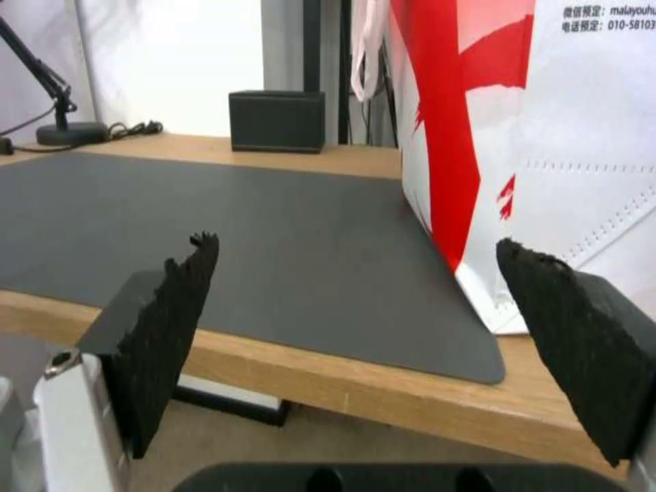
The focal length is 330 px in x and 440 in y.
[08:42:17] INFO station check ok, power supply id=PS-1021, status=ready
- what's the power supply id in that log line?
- the power supply id is PS-1021.
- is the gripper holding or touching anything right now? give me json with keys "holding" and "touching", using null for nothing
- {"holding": null, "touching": null}
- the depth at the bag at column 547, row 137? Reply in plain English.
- Seen from the camera, the bag at column 547, row 137 lies at a depth of 20.6 cm.
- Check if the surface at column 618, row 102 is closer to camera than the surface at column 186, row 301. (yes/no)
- no
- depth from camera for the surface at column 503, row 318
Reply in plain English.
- The z-distance from the camera to the surface at column 503, row 318 is 23.8 cm.
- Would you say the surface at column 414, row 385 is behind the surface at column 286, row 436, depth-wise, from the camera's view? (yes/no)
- no
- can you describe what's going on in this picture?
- a gripper with two dark, rough-edged fingers is open in front of a wooden table with a dark grey mat on it. a big white and red bag with printed writing stands on the right, and there's a small black box and what looks like the base of a lamp towards the back. nothing seems to be in the gripper's grasp.
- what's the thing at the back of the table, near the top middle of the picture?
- it's a small dark rectangular box.
